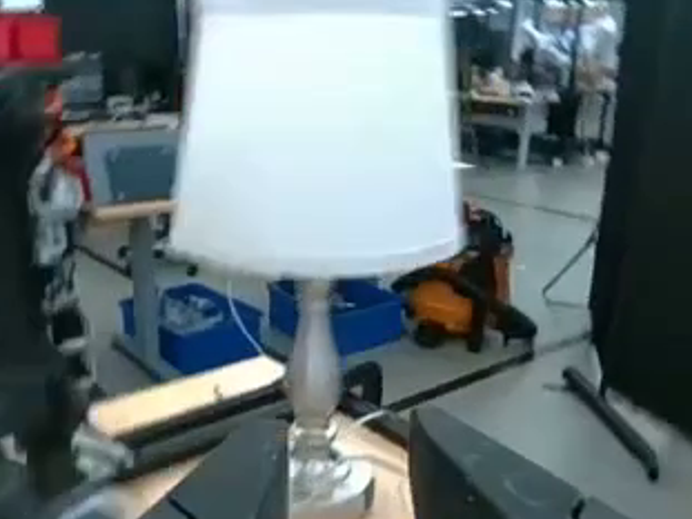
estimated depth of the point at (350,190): 0.548m.
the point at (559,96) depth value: 4.978m.
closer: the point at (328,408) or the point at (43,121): The point at (43,121).
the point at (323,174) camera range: 0.544m.
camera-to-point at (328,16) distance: 0.524m.
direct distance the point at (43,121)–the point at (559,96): 4.773m.
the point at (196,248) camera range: 0.573m.
